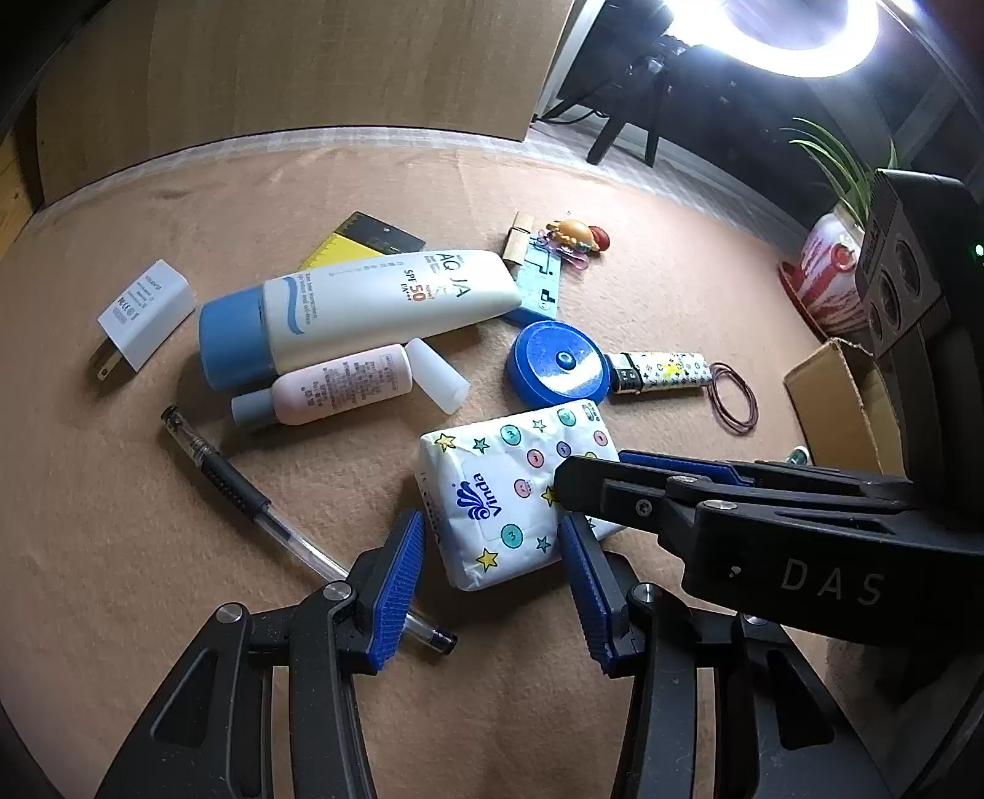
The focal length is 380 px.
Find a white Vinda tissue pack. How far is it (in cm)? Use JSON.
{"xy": [511, 486], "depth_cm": 12.3}
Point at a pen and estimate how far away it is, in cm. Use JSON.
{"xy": [237, 485], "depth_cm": 11.3}
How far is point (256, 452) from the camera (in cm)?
12.8
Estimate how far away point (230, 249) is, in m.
0.161
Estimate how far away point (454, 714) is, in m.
0.108
